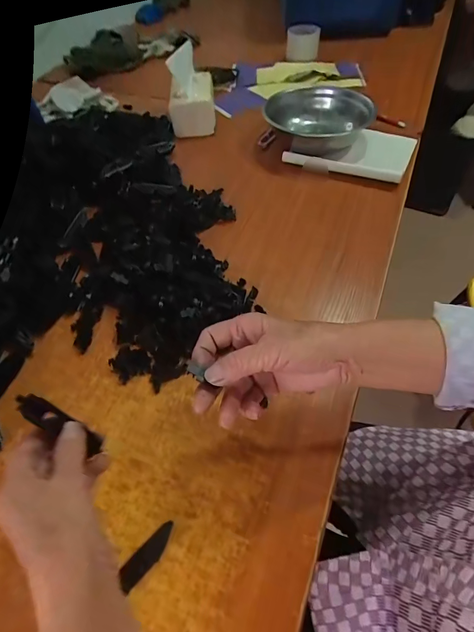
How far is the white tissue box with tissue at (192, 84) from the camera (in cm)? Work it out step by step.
Endpoints: (188, 39), (196, 137)
Physical size ≈ 20.7 cm
Apparent size = √((196 - 188)² + (137 - 39)²) = 98 px
Focal length ≈ 350 px
Distance = focal length × physical size / apparent size = 350 × 20.7 / 98 = 73.9 cm
